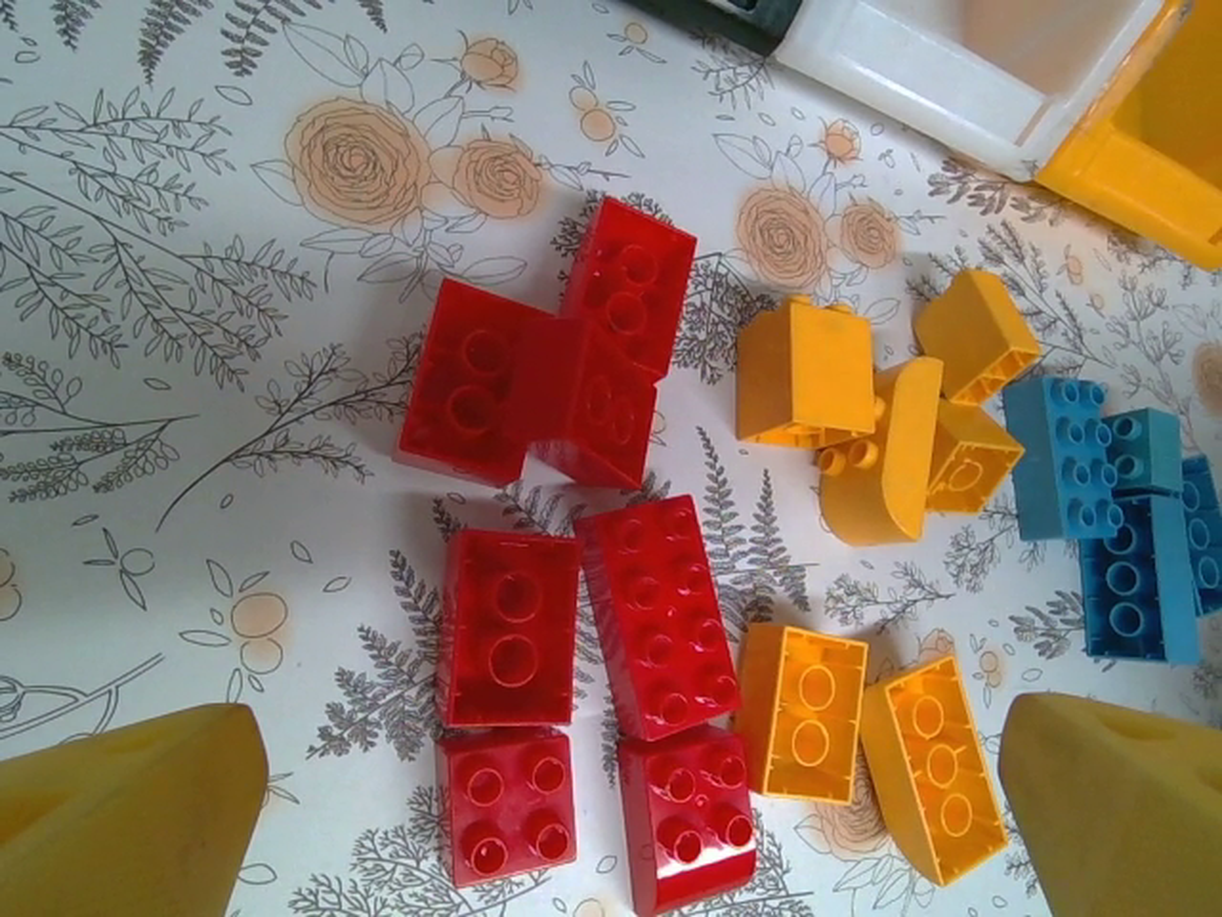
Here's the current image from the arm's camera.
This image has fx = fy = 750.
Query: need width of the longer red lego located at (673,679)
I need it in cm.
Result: 3.4 cm.
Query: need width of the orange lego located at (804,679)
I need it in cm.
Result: 3.5 cm.
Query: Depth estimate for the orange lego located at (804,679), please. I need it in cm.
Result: 22.3 cm.
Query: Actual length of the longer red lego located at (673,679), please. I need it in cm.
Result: 6.2 cm.
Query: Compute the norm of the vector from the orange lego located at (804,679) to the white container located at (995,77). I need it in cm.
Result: 22.4 cm.
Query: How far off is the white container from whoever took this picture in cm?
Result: 26.6 cm.
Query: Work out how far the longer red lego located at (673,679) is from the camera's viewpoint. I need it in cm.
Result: 20.5 cm.
